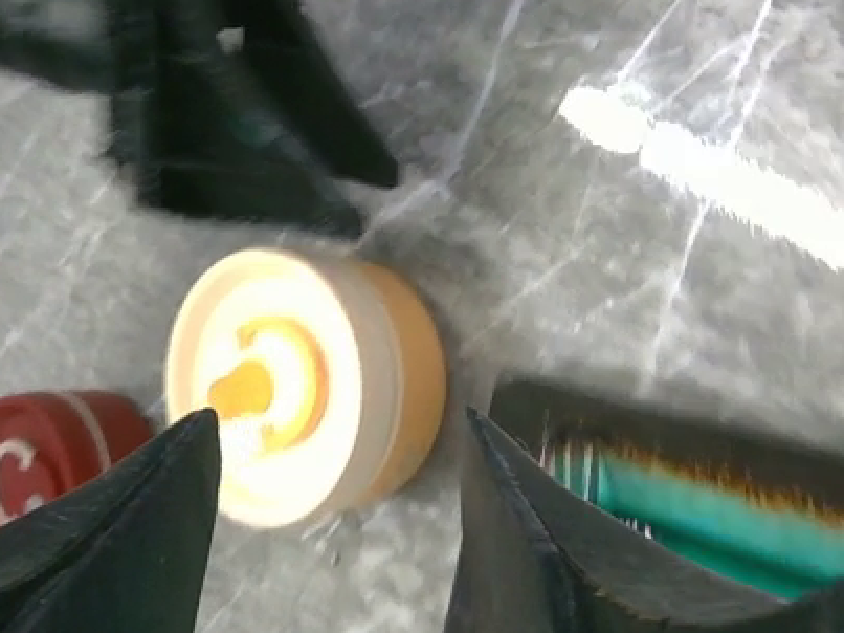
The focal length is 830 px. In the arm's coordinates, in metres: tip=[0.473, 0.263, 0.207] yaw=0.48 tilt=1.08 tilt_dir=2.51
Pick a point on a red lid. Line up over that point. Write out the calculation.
Red lid: at (40, 443)
Where the gripper would land: (697, 395)
Gap right in the image ≈ -0.342 m
Gap up in the image ≈ -0.035 m
Image right, in the arm's axes = (cos(yaw), sin(yaw)) = (cos(0.48), sin(0.48)) = (0.887, 0.462)
Image up, in the arm's axes = (-sin(yaw), cos(yaw)) = (-0.462, 0.887)
Move = gap right · image right + gap up · image up = -0.342 · (0.887, 0.462) + (-0.035) · (-0.462, 0.887) = (-0.287, -0.189) m
Target = tip + move = (0.473, 0.263) + (-0.287, -0.189) = (0.186, 0.074) m
Distance to move = √((-0.287)² + (-0.189)²) = 0.344 m
Lined up before the move (within 0.02 m)? 0.344 ≥ 0.02, so no
